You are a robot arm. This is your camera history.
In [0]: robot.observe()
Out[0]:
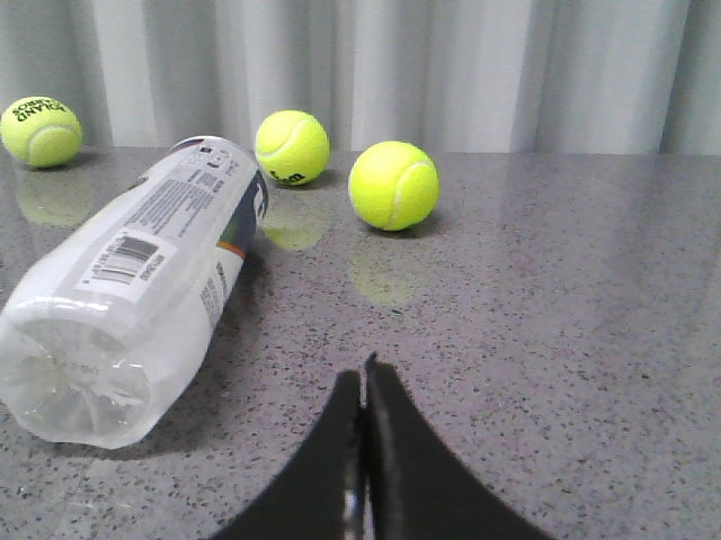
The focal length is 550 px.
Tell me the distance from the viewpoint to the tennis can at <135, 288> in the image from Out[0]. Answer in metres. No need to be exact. around 0.20 m
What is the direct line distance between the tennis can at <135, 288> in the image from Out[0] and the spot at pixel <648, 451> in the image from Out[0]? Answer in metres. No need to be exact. around 0.20 m
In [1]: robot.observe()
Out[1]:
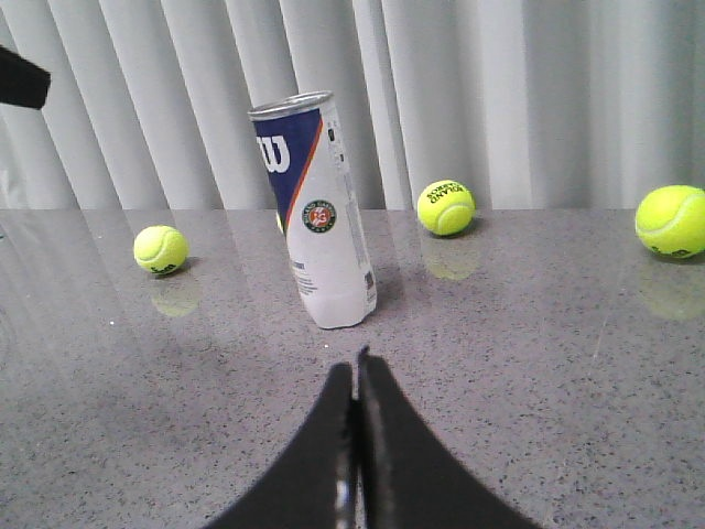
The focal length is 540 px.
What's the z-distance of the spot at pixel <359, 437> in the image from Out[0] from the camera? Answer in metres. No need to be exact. around 0.09 m
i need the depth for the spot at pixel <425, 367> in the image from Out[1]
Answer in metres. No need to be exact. around 0.42 m
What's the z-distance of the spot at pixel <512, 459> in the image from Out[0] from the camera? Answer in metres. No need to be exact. around 0.21 m
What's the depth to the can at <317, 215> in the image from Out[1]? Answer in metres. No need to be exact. around 0.45 m
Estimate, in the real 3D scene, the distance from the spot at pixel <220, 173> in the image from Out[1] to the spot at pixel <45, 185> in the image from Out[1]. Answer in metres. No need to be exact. around 0.52 m
